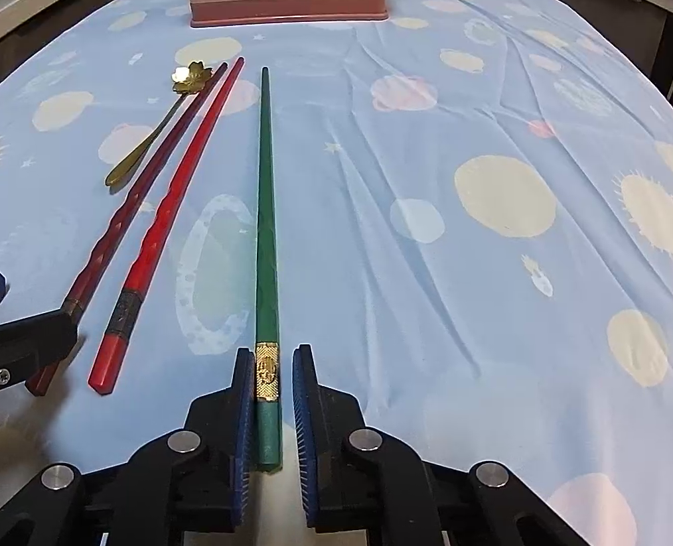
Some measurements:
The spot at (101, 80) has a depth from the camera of 25.3 centimetres.
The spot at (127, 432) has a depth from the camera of 11.0 centimetres.
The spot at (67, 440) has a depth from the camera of 10.5 centimetres.
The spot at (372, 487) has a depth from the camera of 6.9 centimetres.
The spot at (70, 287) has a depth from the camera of 14.1 centimetres.
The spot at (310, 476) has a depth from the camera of 7.2 centimetres.
